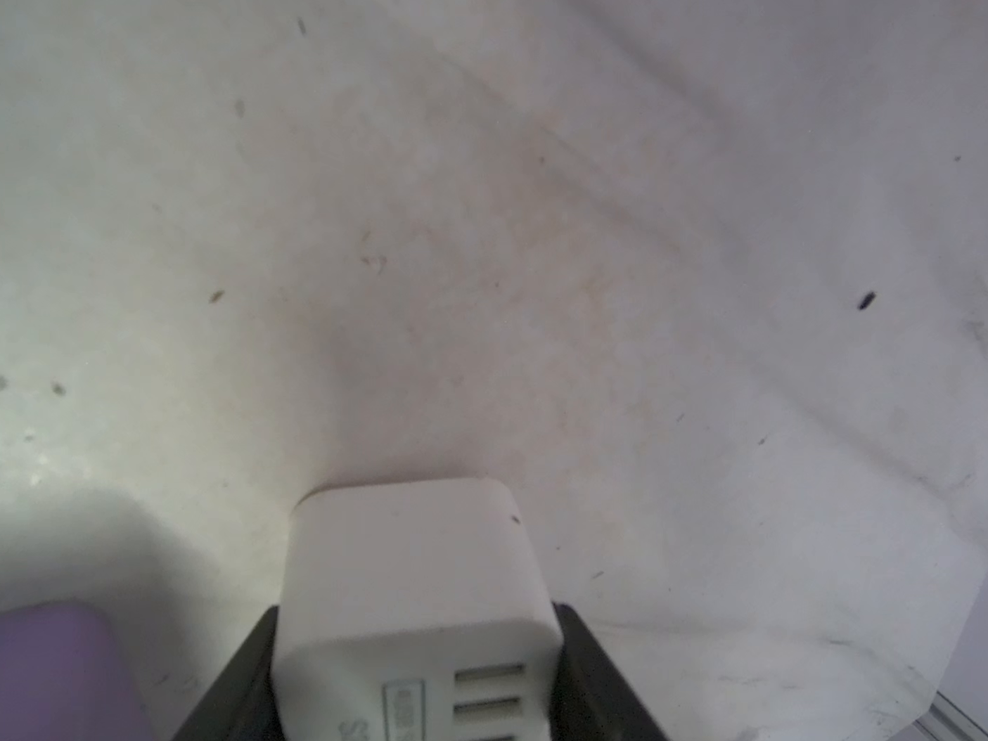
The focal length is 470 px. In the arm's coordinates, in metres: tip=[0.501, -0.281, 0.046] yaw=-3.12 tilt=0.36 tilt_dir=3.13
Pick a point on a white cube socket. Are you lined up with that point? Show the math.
White cube socket: pixel (409, 590)
Where the gripper would land: (424, 632)
Error right in the picture ≈ -0.006 m
Error up in the picture ≈ 0.021 m
Picture right, in the arm's axes = (cos(yaw), sin(yaw)) = (cos(-3.12), sin(-3.12)) = (-1.000, -0.022)
Picture up, in the arm's axes = (-sin(yaw), cos(yaw)) = (0.022, -1.000)
Move = error right · picture right + error up · picture up = -0.006 · (-1.000, -0.022) + 0.021 · (0.022, -1.000) = (0.006, -0.021) m
Goal = tip + move = (0.501, -0.281) + (0.006, -0.021) = (0.507, -0.302) m
Distance to move = √(0.006² + (-0.021)²) = 0.022 m
Lined up (within 0.02 m)? 0.022 ≥ 0.02, so no
